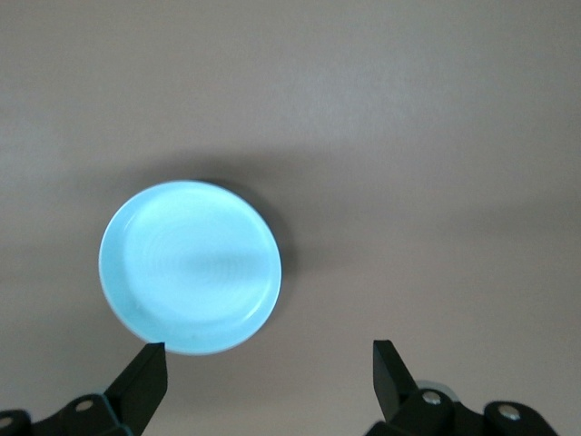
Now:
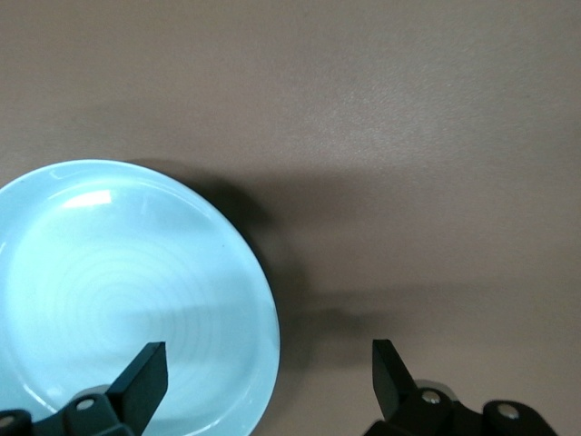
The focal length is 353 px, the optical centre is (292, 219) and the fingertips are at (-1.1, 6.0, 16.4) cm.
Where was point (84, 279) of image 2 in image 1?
[170, 242]
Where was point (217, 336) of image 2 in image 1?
[246, 268]
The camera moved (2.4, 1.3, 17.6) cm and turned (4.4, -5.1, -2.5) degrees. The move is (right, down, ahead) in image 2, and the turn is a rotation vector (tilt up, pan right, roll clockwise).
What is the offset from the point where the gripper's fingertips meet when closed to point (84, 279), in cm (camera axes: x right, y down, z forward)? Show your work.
In image 1: (170, 242)
Lens distortion: small
Corrected for the turn = (170, 242) rotated by (-4.4, 5.1, 2.5) degrees = (202, 264)
Parallax in x = 202 - 84 = 118 px
Pixels from centre = 202 - 292 = -90 px
Depth = (focal length · move right - pixels from centre · move ahead) / parallax = (353 · 2.4 - (-90) · 17.6) / 118 = (847.2 - (-1584)) / 118 = 2431.2 / 118 = 20.6 cm
Right of the camera ≈ -12.3 cm
Down from the camera ≈ 3.5 cm
Offset = (right, down, depth) - fingertips = (-12.3, 3.5, 20.6) - (-1.1, 6.0, 16.4) = (-11.2, -2.5, 4.2) cm
Between the fingers? no
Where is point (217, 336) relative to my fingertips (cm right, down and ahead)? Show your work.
In image 1: (246, 268)
Lens distortion: small
Corrected for the turn = (246, 268) rotated by (-4.4, 5.1, 2.5) degrees = (275, 294)
Parallax in x = 275 - 217 = 58 px
Pixels from centre = 275 - 292 = -17 px
Depth = (focal length · move right - pixels from centre · move ahead) / parallax = (353 · 2.4 - (-17) · 17.6) / 58 = (847.2 - (-299.2)) / 58 = 1146.4 / 58 = 19.8 cm
Right of the camera = (x - centre x) · depth / focal length = (217 - 292) · 19.8 / 353 = -4.2 cm
Down from the camera = (y - centre y) · depth / focal length = (336 - 219) · 19.8 / 353 = 6.6 cm
Offset = (right, down, depth) - fingertips = (-4.2, 6.6, 19.8) - (-1.1, 6.0, 16.4) = (-3.1, 0.6, 3.4) cm
Between the fingers? no
